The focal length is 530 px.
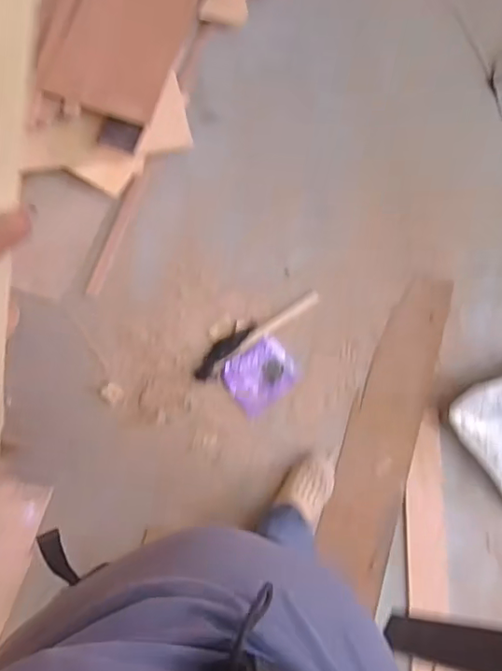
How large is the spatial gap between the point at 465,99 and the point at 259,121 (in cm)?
57.9

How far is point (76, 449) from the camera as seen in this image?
1.422 meters

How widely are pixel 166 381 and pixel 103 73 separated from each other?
842 mm

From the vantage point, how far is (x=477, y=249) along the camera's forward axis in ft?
4.733

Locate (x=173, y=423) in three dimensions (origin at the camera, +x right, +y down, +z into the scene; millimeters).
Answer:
(-202, 229, 1384)

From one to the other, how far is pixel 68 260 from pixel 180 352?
16.02 inches

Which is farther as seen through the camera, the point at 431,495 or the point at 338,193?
the point at 338,193

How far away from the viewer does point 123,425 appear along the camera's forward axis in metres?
1.398

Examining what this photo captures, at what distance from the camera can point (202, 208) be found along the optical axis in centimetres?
154.2

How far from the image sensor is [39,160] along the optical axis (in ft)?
4.724

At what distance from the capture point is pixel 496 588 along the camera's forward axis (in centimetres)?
126.9

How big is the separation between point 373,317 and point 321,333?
0.146 meters

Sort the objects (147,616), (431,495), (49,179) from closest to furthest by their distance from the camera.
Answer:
(147,616) → (431,495) → (49,179)

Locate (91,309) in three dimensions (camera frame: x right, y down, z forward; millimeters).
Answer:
(-433, -70, 1449)

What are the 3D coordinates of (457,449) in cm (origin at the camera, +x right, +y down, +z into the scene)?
(52.7, 28.9, 135.8)

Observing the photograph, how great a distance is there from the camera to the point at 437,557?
129.2cm

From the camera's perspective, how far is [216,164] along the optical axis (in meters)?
1.579

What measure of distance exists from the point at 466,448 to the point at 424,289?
0.426m

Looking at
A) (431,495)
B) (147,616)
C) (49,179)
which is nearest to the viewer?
(147,616)

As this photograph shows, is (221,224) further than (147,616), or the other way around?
(221,224)

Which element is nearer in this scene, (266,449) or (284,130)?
(266,449)

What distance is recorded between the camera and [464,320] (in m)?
1.426

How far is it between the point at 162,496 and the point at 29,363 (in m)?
0.503
